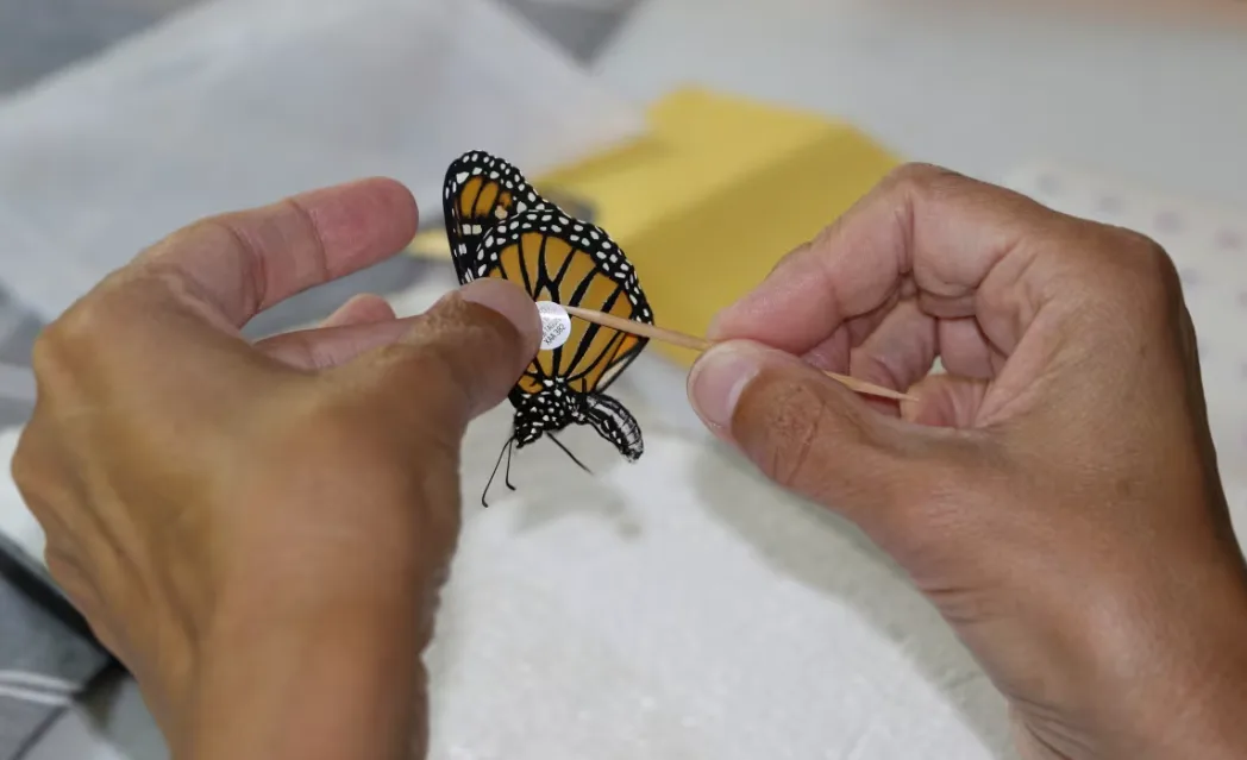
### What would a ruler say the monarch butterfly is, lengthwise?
Around 2.1 inches, longest side.

